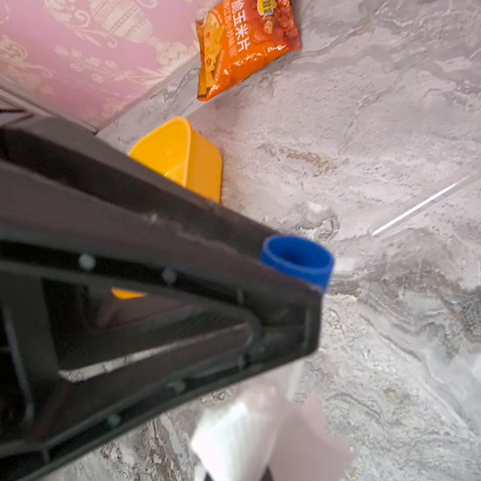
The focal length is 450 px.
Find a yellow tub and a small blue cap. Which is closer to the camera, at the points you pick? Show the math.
Yellow tub: pixel (197, 152), depth: about 52.1 cm
Small blue cap: pixel (299, 257), depth: about 10.2 cm
Comparison: 10.2 < 52.1
Closer to the camera: small blue cap
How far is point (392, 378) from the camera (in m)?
0.333
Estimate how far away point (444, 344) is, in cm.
31.2
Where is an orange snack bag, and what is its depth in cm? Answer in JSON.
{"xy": [246, 32], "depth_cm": 54.4}
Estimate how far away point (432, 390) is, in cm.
31.0
